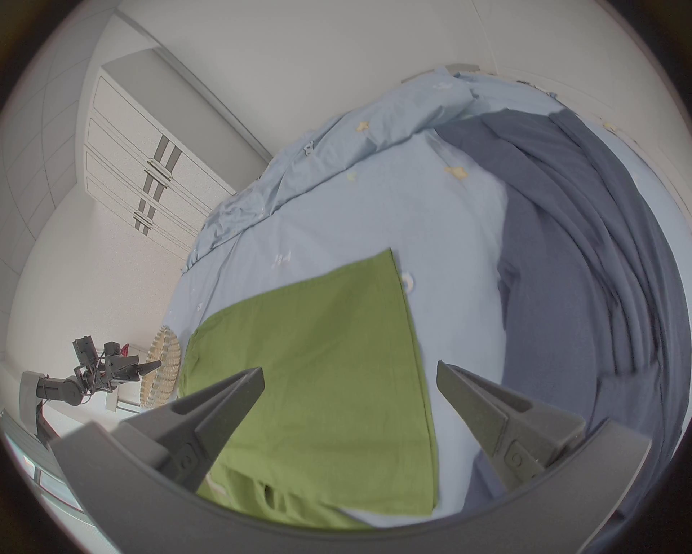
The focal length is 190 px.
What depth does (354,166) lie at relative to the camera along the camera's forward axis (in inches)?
15.73

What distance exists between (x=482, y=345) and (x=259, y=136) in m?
1.770

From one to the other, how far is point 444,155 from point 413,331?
0.284m

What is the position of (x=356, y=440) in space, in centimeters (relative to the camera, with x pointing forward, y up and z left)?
(13.5, -14.6, -1.1)

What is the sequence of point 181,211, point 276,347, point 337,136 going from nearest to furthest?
point 276,347, point 337,136, point 181,211

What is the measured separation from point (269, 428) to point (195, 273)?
89.3 centimetres

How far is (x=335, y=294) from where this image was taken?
0.227m

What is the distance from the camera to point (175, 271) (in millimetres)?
2098

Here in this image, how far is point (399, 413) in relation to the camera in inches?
5.19

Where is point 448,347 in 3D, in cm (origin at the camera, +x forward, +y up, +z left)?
(13.9, -5.9, -8.7)

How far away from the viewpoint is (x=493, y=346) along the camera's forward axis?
11.9cm

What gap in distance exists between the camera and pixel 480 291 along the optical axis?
5.66 inches

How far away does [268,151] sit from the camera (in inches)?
51.19

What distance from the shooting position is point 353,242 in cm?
26.3

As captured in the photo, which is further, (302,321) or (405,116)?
(405,116)

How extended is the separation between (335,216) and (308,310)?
17.6cm

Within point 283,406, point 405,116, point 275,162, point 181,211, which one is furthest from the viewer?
point 181,211

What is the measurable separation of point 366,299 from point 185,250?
2366mm

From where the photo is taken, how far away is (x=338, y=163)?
0.406 m

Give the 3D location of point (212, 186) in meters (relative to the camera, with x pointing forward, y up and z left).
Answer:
(1.036, 0.624, 0.905)

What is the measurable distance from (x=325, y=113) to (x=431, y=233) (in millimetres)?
1393

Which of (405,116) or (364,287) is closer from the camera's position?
(364,287)
